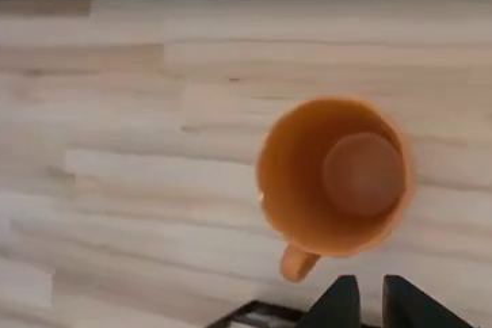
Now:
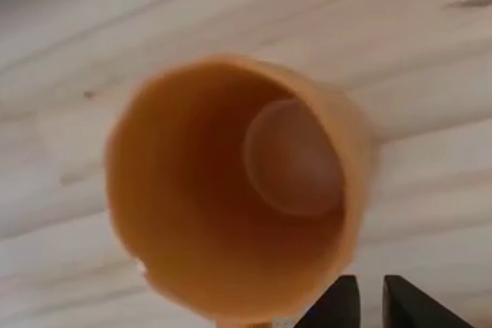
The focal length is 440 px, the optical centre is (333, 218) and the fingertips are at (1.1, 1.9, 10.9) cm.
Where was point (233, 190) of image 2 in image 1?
[313, 177]
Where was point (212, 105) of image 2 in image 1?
[333, 121]
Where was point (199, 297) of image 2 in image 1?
[285, 225]
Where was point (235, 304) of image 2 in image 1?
[302, 238]
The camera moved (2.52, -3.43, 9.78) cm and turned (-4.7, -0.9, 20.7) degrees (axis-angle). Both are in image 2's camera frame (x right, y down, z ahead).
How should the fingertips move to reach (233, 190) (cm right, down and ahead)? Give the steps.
In image 1: (313, 177)
Lens distortion: small
Corrected for the turn = (313, 177) rotated by (4.7, 0.9, -20.7) degrees = (300, 150)
Parallax in x = 300 - 233 = 67 px
Pixels from centre = 300 - 333 = -33 px
Depth = (focal length · move right - pixels from centre · move ahead) / parallax = (440 · 2.52 - (-33) · 9.78) / 67 = (1108.8 - (-322.74)) / 67 = 1431.54 / 67 = 21.4 cm
Right of the camera = (x - centre x) · depth / focal length = (233 - 333) · 21.4 / 440 = -4.9 cm
Down from the camera = (y - centre y) · depth / focal length = (190 - 218) · 21.4 / 440 = -1.4 cm
From the fingertips = (right, down, depth) - fingertips = (-4.9, -1.4, 21.4) - (1.1, 1.9, 10.9) = (-6.0, -3.3, 10.5) cm
Between the fingers? no
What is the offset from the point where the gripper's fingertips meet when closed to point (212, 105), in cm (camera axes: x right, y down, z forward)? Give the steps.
In image 1: (333, 121)
Lens distortion: small
Corrected for the turn = (333, 121) rotated by (4.7, 0.9, -20.7) degrees = (298, 88)
Parallax in x = 298 - 212 = 86 px
Pixels from centre = 298 - 333 = -35 px
Depth = (focal length · move right - pixels from centre · move ahead) / parallax = (440 · 2.52 - (-35) · 9.78) / 86 = (1108.8 - (-342.3)) / 86 = 1451.1 / 86 = 16.9 cm
Right of the camera = (x - centre x) · depth / focal length = (212 - 333) · 16.9 / 440 = -4.6 cm
Down from the camera = (y - centre y) · depth / focal length = (105 - 218) · 16.9 / 440 = -4.3 cm
From the fingertips = (right, down, depth) - fingertips = (-4.6, -4.3, 16.9) - (1.1, 1.9, 10.9) = (-5.7, -6.2, 6.0) cm
Between the fingers? no
